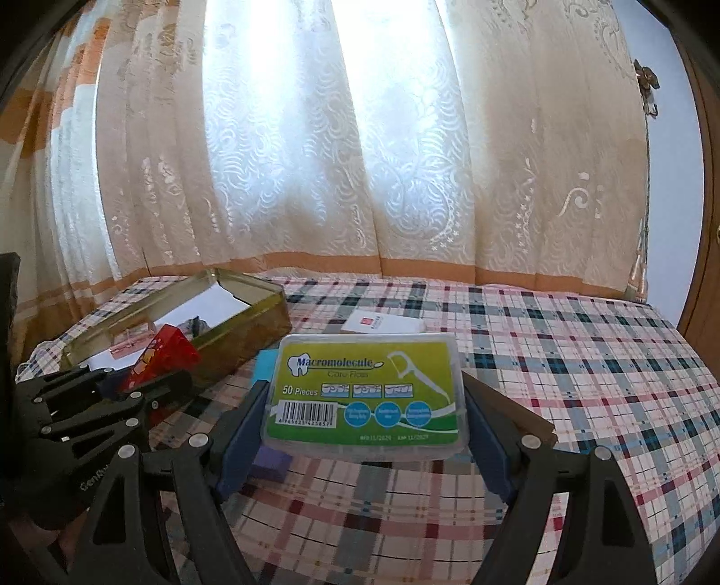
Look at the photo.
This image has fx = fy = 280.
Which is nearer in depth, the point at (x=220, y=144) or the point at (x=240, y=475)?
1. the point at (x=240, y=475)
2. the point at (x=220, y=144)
1
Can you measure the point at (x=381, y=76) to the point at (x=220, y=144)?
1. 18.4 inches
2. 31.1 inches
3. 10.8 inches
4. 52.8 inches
3
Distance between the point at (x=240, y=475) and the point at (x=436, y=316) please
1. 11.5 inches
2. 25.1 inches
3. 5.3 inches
1
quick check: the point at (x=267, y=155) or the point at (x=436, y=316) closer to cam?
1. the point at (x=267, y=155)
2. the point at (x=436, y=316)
2
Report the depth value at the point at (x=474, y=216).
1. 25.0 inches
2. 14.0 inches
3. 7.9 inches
2
